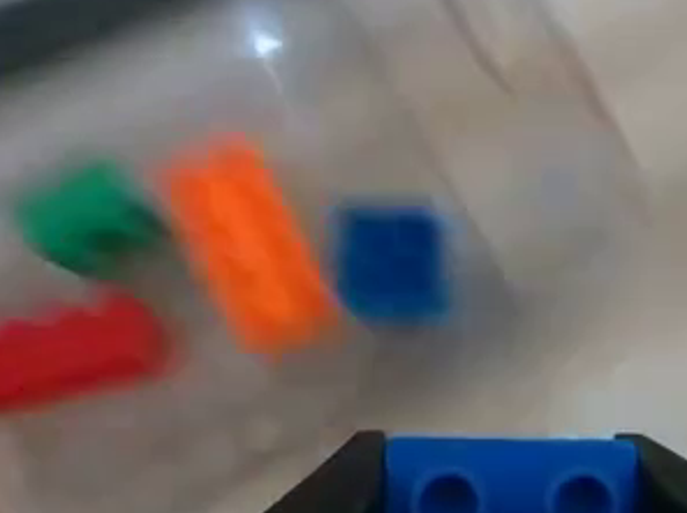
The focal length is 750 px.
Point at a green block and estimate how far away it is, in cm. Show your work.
Location: (84, 218)
Edge pixels: (39, 253), (135, 189)
Size in the image = sqrt((135 - 39)^2 + (253 - 189)^2) = 115 px
True size: about 3.3 cm
Depth = focal length * true size / size in the image = 750 * 3.3 / 115 = 21.5 cm
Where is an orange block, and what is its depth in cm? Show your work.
Location: (232, 220)
Edge pixels: (198, 155), (298, 345)
Size in the image = sqrt((298 - 198)^2 + (345 - 155)^2) = 215 px
True size: about 6.6 cm
Depth = focal length * true size / size in the image = 750 * 6.6 / 215 = 23.0 cm
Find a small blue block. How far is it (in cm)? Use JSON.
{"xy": [510, 511], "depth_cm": 8.7}
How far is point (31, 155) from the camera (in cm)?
25.3
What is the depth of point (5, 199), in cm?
25.1
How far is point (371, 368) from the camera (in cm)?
24.9
